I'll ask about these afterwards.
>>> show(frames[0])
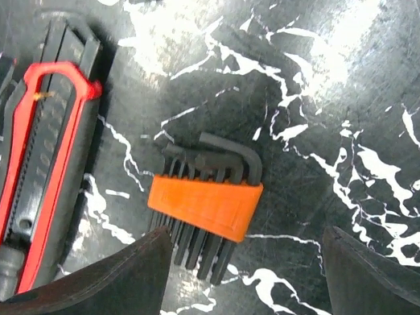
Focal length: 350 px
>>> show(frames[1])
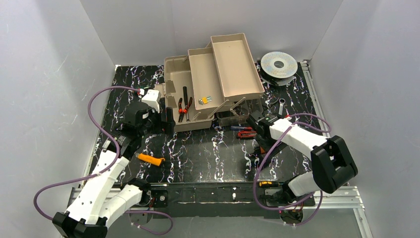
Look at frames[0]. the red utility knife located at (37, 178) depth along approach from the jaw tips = 22 mm
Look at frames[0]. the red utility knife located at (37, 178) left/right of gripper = Left
